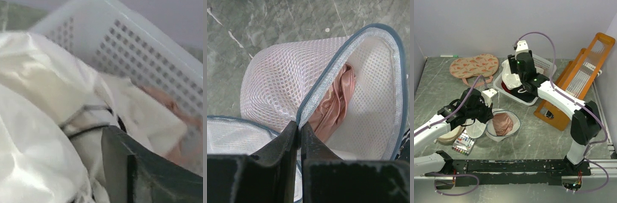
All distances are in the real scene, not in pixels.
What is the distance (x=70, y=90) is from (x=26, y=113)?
0.174ft

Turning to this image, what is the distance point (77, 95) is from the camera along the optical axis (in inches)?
11.76

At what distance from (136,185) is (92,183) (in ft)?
0.66

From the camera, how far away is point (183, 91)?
398mm

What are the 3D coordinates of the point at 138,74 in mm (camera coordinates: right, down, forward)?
(44, -34, 419)

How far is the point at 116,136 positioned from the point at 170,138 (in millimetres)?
262

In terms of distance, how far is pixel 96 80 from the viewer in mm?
297

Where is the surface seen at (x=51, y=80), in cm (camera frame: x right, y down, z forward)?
(-4.6, -1.8, 28.8)

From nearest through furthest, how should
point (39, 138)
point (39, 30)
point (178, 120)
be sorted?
point (39, 138) < point (39, 30) < point (178, 120)

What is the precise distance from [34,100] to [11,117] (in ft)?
0.10

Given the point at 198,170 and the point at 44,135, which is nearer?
the point at 44,135

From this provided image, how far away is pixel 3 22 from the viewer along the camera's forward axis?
452mm

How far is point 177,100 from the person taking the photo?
0.41 meters

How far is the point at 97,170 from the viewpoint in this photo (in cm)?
29.2

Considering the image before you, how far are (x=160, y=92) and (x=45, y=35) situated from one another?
0.517ft

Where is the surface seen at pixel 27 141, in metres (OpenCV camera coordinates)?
(-0.062, 0.033, 0.265)

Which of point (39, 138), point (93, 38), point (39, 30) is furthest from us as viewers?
point (93, 38)

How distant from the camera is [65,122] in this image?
0.960 feet

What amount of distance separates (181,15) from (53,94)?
0.891ft

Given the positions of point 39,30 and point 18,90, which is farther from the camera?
point 39,30

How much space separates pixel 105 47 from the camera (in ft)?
1.39

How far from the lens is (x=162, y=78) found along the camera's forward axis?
1.326 feet
